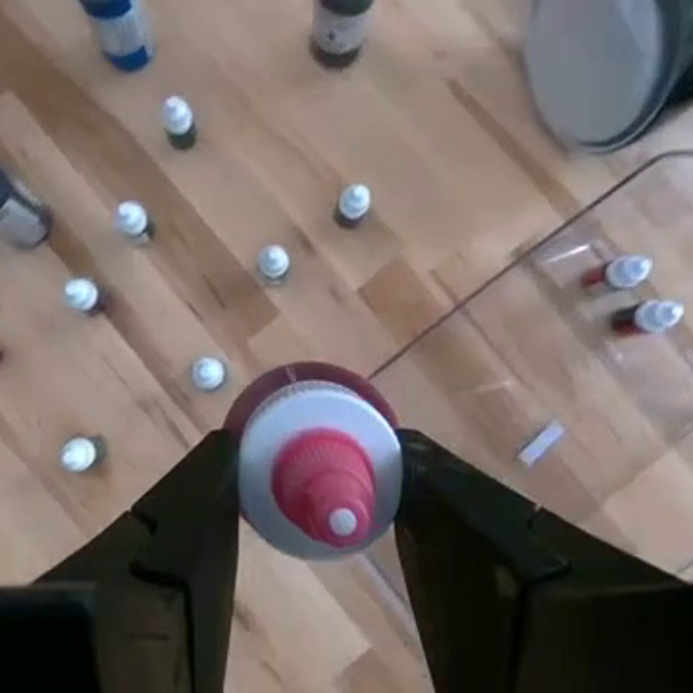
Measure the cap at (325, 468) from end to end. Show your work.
Real span ≈ 1.6 cm
Edge pixels: (317, 539), (331, 430)
Span in the image = √((331 - 317)² + (539 - 430)²) = 110 px
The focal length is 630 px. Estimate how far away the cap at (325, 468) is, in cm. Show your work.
Distance = focal length × real span / span in the image = 630 × 1.6 / 110 = 9.2 cm
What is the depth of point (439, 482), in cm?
8.4
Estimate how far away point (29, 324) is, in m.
0.40
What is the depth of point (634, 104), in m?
0.33
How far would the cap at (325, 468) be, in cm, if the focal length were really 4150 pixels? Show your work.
Distance = focal length × real span / span in the image = 4150 × 1.6 / 110 = 60.4 cm
